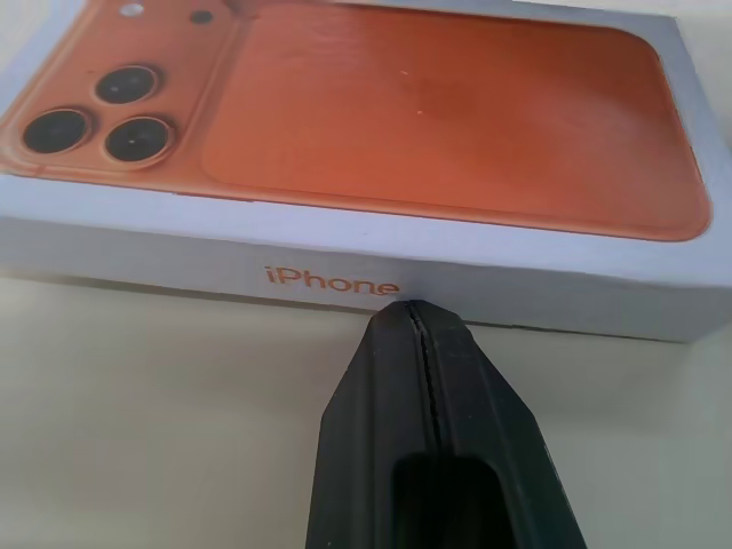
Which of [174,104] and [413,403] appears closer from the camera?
[413,403]

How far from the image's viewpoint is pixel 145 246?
8.5cm

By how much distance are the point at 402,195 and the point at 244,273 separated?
3.5 centimetres

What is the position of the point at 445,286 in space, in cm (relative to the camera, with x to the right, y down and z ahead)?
(1.5, 0.2, 8.6)

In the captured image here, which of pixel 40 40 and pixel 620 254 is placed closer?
pixel 620 254

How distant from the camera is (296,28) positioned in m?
0.112

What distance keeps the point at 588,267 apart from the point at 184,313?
8.8cm

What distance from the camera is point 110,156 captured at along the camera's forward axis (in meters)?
0.090

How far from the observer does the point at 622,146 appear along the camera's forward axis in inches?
3.75

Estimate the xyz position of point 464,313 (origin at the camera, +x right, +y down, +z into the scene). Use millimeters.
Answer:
(20, 8, 95)

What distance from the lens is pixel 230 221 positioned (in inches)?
3.23

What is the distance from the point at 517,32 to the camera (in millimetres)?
113

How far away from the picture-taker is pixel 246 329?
106mm

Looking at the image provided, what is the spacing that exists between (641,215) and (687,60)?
57 mm

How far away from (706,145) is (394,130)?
0.222 ft

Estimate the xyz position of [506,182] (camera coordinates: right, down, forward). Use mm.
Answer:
(27, -19, 89)

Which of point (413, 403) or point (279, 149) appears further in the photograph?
point (279, 149)

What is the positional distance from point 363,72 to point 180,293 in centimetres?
6.8

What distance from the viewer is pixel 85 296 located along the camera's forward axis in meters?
0.109

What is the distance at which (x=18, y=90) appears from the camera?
0.322 feet

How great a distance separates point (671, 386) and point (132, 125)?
0.435ft
